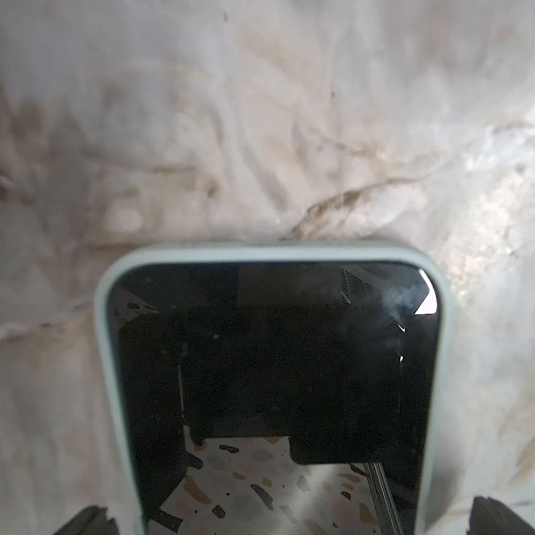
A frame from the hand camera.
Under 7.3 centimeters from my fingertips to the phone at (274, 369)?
Yes.
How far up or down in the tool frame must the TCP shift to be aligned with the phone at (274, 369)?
Up by 3.9 centimeters.
